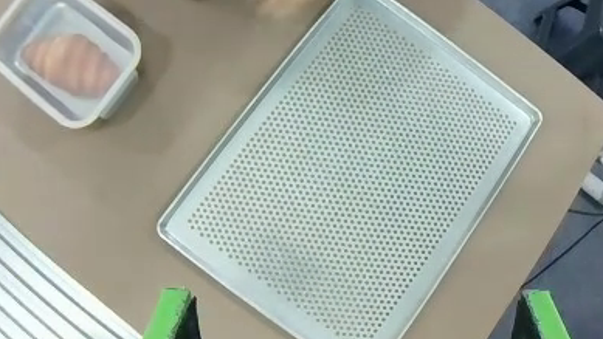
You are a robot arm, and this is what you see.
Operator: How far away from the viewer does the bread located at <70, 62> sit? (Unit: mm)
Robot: about 601 millimeters
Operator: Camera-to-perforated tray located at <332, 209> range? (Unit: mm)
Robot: about 659 millimeters
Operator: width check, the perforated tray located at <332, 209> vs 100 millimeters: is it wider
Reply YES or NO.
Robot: YES
